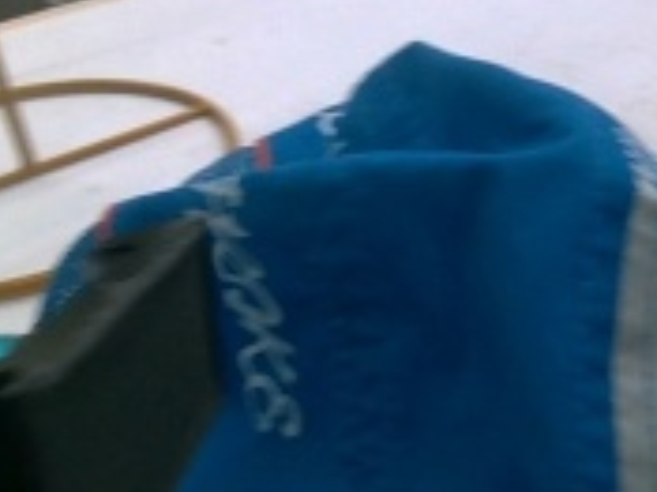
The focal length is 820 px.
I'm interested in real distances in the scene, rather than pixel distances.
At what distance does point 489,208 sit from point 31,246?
204 millimetres

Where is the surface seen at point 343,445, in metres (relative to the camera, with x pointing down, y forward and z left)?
(0.033, 0.137, -0.003)

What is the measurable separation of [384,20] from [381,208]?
330mm

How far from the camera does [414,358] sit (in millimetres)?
131

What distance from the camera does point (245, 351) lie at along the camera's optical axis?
0.432 ft

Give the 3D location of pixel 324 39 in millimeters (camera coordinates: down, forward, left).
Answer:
(-107, 421, 1)

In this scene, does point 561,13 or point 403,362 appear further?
point 561,13

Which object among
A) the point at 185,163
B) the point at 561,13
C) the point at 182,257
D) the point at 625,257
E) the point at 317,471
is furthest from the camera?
the point at 561,13

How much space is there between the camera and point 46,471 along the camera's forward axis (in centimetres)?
6.8

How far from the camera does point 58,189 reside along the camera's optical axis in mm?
317

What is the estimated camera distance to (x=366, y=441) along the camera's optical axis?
0.14 m

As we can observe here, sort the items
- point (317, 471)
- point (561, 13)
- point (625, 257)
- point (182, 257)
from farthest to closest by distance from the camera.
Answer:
point (561, 13) > point (317, 471) > point (625, 257) > point (182, 257)

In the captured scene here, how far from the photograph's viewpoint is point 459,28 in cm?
42.2

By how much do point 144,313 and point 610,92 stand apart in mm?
307

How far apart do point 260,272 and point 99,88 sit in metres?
0.29

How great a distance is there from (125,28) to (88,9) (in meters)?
0.04

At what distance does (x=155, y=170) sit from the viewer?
32.1 cm

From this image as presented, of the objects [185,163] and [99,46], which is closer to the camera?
[185,163]

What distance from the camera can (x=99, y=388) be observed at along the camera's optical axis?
0.07 m

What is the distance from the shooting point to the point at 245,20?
449 mm

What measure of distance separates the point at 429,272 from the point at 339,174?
0.02 meters

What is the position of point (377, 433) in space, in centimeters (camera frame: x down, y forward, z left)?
(3.1, 13.5, -0.8)

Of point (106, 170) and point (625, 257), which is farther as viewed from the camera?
point (106, 170)
